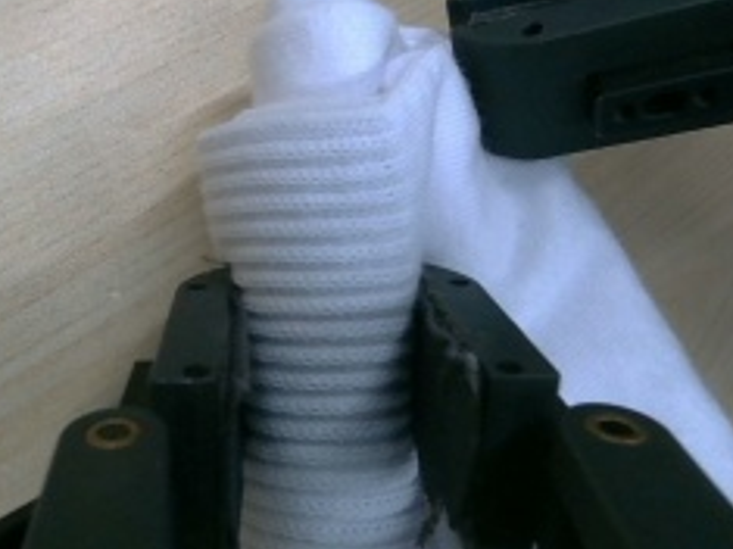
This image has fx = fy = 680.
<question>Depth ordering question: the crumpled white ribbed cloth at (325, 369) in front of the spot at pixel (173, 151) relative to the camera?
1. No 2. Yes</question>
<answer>2</answer>
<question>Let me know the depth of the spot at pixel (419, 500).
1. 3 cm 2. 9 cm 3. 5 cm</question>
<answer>2</answer>
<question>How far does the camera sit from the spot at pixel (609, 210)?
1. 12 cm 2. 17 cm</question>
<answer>2</answer>
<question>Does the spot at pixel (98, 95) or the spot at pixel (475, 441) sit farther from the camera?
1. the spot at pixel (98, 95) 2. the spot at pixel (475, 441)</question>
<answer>1</answer>
